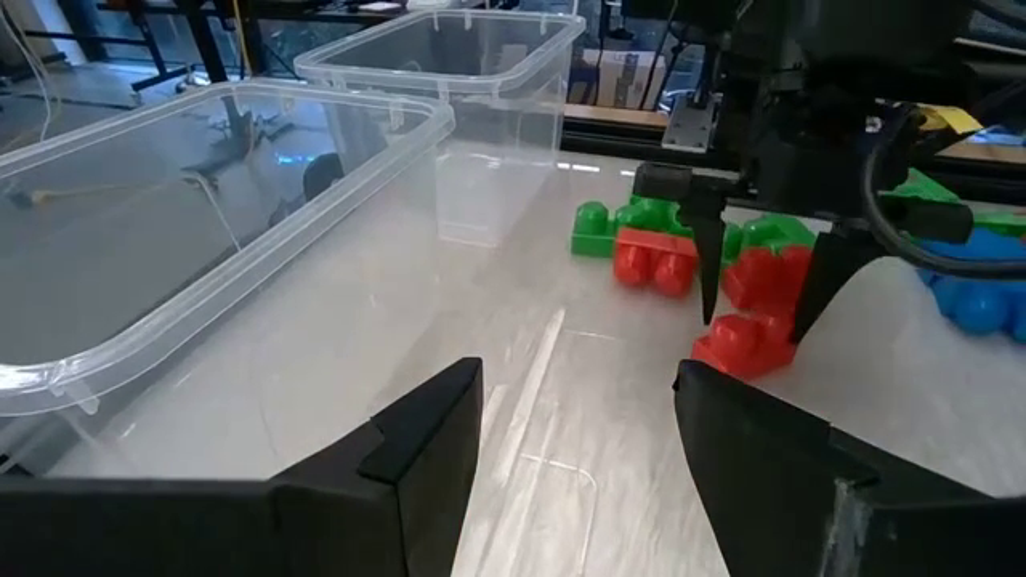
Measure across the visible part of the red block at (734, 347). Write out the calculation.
Actual span: about 6.2 cm
Edge pixels: (693, 347), (794, 347)
Apparent span = 794 - 693 = 101 px
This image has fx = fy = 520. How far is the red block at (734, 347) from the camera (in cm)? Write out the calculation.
Depth = focal length * actual span / apparent span = 520 * 6.2 / 101 = 31.9 cm
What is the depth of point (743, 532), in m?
0.078
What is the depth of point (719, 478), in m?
0.085
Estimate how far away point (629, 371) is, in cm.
33.8
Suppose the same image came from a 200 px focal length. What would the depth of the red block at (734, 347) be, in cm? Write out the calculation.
Depth = focal length * actual span / apparent span = 200 * 6.2 / 101 = 12.3 cm
